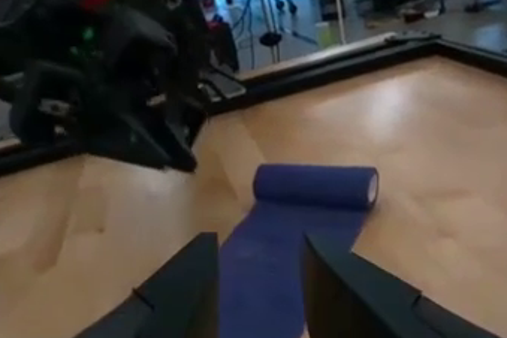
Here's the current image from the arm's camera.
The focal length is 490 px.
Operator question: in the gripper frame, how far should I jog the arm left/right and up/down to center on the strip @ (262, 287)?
It's 23 mm right and 138 mm down in the gripper's frame.
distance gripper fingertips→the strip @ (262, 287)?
It measures 233 mm.
